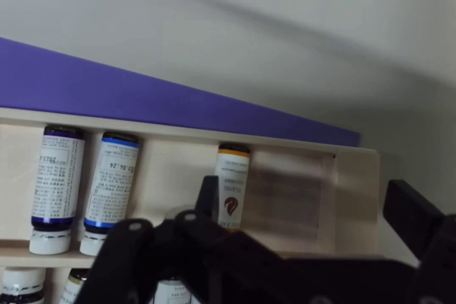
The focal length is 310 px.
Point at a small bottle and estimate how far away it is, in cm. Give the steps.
Position in the image: (63, 142)
Opposite edges: (47, 254), (65, 126)
Size in the image = √((65 − 47)² + (254 − 126)²) = 129 px
Actual size ≈ 8.0 cm
Distance from the camera = focal length × actual size ÷ size in the image = 310 × 8.0 ÷ 129 = 19.2 cm
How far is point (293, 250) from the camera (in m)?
0.245
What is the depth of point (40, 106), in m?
0.214
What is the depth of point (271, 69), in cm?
25.4
